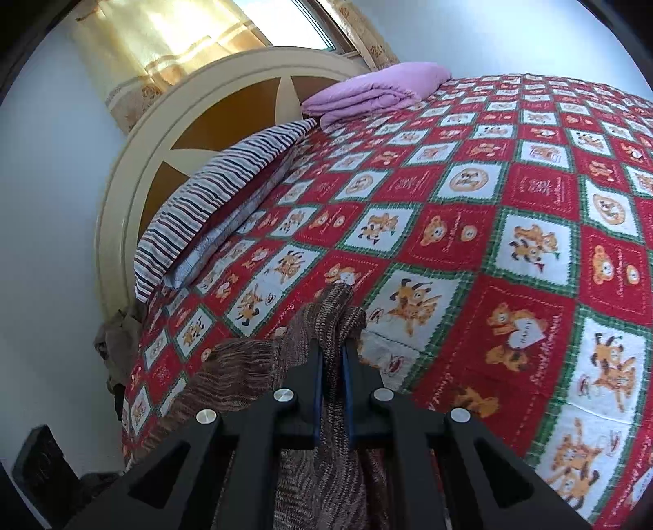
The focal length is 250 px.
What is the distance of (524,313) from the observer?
146 millimetres

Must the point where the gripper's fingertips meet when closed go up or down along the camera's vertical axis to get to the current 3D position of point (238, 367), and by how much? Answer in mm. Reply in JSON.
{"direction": "down", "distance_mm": 37}

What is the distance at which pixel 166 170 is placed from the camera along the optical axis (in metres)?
0.698

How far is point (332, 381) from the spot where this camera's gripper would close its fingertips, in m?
0.026

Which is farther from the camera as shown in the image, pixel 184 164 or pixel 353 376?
pixel 184 164

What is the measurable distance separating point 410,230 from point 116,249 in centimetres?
93.3

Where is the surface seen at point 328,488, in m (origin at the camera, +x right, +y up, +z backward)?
(0.000, -0.088, -0.079)

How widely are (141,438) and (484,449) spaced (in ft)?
1.463

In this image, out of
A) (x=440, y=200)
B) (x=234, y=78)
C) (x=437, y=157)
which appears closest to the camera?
(x=440, y=200)

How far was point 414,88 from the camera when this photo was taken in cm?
60.0

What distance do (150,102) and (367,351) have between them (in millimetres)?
1071

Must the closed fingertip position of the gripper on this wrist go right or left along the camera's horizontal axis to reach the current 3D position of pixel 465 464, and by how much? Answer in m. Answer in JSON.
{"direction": "right", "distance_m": 0.032}

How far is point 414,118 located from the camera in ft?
1.752

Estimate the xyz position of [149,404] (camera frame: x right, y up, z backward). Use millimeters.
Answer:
(-295, -204, -295)

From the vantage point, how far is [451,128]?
15.56 inches

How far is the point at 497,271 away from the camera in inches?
7.05

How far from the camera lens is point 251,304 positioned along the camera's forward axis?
32.2 centimetres

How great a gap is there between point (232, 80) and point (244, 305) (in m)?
0.959

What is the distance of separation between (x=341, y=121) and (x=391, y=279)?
35.05 inches

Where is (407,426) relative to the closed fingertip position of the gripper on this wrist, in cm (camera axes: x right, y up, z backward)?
(2.1, -0.4, 7.0)

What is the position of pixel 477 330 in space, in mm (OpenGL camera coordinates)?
(110, -37, -160)

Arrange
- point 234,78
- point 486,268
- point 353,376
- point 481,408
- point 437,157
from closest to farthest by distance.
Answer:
point 353,376, point 481,408, point 486,268, point 437,157, point 234,78

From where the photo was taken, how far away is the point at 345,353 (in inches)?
4.01

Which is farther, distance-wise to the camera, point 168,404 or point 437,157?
point 437,157

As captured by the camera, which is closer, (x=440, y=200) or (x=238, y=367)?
(x=238, y=367)

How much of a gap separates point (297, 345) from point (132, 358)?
0.708 m

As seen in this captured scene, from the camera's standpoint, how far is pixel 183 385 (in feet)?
0.938
